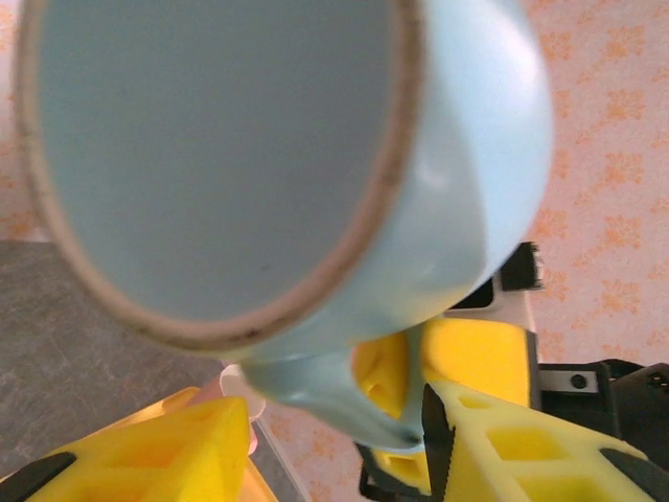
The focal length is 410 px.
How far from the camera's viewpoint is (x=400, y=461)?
0.450ft

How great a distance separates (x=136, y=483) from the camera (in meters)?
0.058

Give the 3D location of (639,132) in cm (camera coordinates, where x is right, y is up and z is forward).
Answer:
(36.0, 13.9, 47.3)

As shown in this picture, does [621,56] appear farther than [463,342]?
Yes

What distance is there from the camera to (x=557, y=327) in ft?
1.623

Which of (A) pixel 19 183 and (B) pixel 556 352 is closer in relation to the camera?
(B) pixel 556 352

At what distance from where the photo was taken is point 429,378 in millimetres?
108

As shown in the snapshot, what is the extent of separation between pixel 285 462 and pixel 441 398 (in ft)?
2.612

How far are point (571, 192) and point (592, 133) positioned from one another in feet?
0.247

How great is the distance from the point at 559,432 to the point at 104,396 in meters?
0.606

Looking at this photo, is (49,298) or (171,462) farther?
(49,298)

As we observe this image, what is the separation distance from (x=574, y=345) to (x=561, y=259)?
0.103 m

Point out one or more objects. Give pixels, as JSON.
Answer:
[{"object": "handle", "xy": [335, 392]}]

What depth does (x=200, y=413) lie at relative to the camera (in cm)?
8.1

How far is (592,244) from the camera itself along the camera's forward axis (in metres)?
0.482

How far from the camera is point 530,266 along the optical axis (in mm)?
193

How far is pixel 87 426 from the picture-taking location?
0.501 metres

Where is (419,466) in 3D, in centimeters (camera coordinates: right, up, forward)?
(3.0, -7.1, 13.6)
